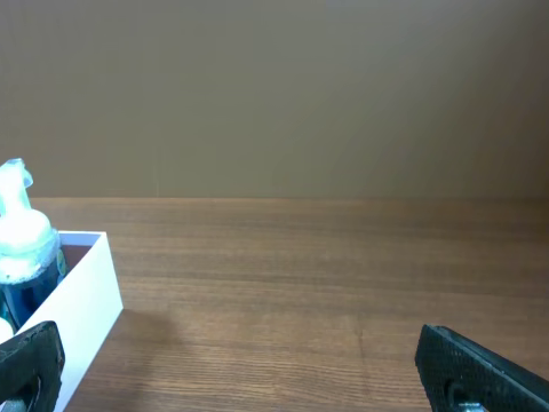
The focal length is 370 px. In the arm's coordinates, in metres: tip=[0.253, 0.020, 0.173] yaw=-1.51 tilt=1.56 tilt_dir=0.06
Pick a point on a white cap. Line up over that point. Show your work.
White cap: pixel (22, 232)
Spot straight below the gripper: below the picture
Error right in the picture ≈ -0.183 m
Error up in the picture ≈ 0.183 m
Picture right, in the arm's axes = (cos(yaw), sin(yaw)) = (cos(-1.51), sin(-1.51)) = (0.061, -0.998)
Picture up, in the arm's axes = (-sin(yaw), cos(yaw)) = (0.998, 0.061)
Move = error right × picture right + error up × picture up = -0.183 × (0.061, -0.998) + 0.183 × (0.998, 0.061) = (0.171, 0.194) m
New position = tip + move = (0.253, 0.020) + (0.171, 0.194) = (0.424, 0.214) m
Length of the move = √(0.171² + 0.194²) = 0.259 m
Lined up before the move (within 0.02 m)? 0.259 ≥ 0.02, so no
